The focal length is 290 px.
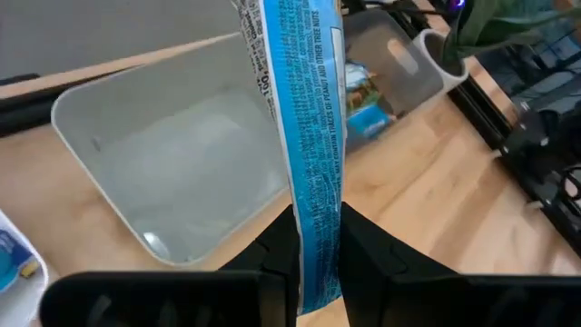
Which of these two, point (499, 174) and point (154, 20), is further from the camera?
point (154, 20)

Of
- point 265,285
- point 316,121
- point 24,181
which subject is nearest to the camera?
point 265,285

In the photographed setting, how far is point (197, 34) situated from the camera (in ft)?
4.60

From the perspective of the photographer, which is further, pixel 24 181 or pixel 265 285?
pixel 24 181

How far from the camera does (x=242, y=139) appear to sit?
31.6 centimetres

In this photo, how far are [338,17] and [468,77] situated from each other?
58.0 cm

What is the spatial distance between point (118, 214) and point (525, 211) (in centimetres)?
58.3

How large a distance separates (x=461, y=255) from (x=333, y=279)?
370 mm

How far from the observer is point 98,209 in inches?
9.27

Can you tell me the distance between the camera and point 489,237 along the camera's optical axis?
41.9cm

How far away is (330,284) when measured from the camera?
0.09m

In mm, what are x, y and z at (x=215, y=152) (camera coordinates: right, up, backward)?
(-78, 14, -298)

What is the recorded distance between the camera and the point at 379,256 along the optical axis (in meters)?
0.07

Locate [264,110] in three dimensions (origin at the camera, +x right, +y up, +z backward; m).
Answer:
(-0.033, 0.065, -0.342)

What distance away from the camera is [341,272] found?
0.09 m

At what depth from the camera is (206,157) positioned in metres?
0.29

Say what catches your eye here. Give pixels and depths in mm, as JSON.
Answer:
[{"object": "blue granola bar", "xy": [308, 136], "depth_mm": 80}]

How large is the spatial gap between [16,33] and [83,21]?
22.2cm
